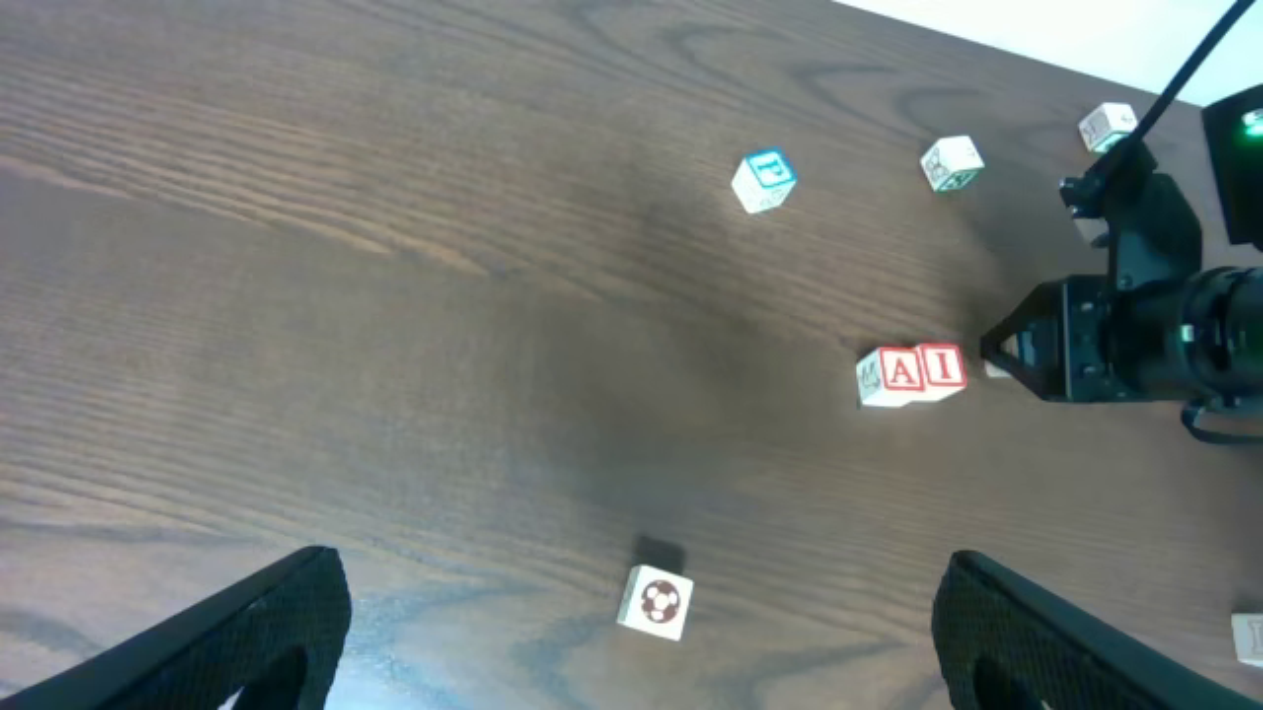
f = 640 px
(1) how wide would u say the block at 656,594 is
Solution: approximately 3.4 centimetres
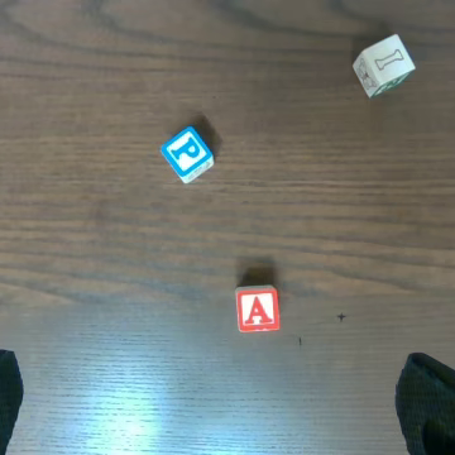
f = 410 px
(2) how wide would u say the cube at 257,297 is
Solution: approximately 3.0 centimetres
